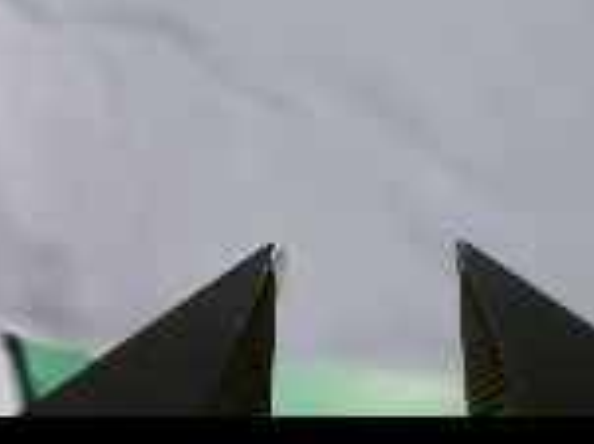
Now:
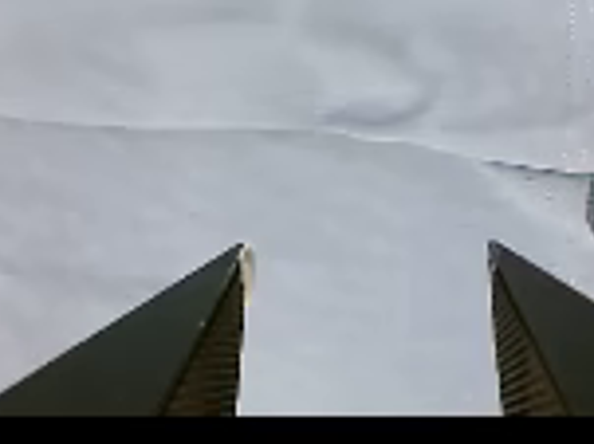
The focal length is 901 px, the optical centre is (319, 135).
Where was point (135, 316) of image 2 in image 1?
on the gripper
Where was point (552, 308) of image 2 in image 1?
on the gripper
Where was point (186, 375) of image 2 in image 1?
on the gripper
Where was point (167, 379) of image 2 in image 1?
on the gripper
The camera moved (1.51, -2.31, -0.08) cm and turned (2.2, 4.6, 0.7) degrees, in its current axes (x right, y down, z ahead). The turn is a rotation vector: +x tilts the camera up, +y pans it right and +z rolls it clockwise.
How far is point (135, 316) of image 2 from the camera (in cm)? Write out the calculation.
In image 1: it moves with the camera, so can't triangulate
Depth ≈ 13.3 cm
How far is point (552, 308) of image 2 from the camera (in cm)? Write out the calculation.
In image 1: it moves with the camera, so can't triangulate
Depth ≈ 13.3 cm
